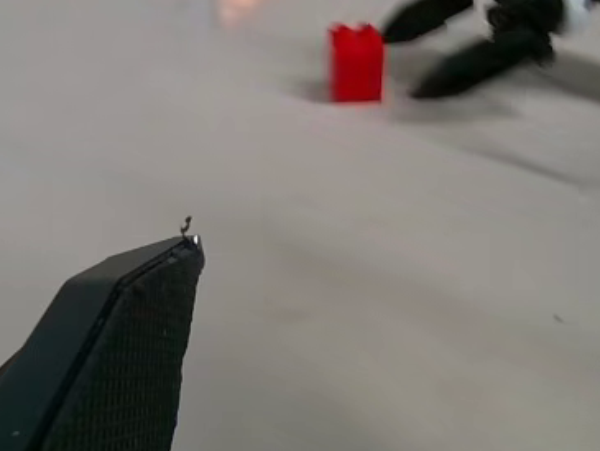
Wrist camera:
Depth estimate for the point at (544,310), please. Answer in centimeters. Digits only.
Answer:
25.2
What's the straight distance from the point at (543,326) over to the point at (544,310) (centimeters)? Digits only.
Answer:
1.0
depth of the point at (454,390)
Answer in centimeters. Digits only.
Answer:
22.5
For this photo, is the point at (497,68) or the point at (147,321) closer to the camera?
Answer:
point at (147,321)
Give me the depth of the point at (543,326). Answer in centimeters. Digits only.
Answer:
24.5
